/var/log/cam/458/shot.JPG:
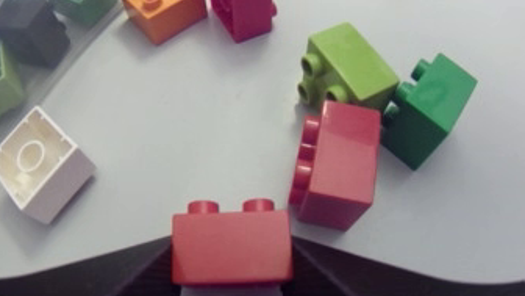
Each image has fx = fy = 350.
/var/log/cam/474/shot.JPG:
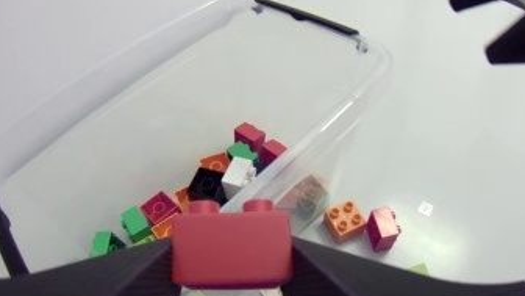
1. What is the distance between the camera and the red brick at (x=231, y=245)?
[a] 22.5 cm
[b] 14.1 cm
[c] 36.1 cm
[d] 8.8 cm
d
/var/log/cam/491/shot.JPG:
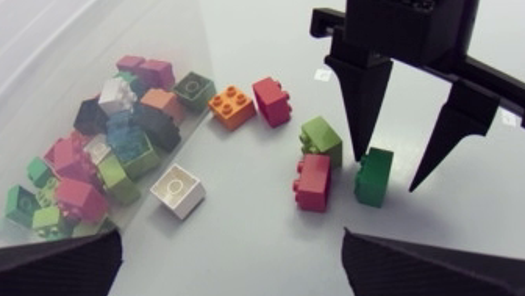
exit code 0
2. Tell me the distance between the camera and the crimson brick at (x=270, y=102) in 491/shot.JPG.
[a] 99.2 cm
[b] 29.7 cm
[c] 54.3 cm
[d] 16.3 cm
b
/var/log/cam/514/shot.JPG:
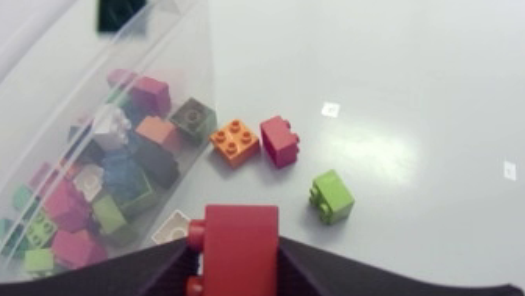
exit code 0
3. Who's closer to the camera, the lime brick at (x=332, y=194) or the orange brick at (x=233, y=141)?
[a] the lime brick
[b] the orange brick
a
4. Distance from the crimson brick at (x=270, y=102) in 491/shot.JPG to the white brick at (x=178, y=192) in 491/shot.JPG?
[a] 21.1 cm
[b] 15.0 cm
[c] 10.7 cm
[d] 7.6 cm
c
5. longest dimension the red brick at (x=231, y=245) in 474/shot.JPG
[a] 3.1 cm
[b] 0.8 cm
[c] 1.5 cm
a
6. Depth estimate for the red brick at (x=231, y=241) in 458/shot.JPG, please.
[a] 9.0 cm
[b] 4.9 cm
a
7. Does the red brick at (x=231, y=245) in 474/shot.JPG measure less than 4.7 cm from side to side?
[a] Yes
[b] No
a
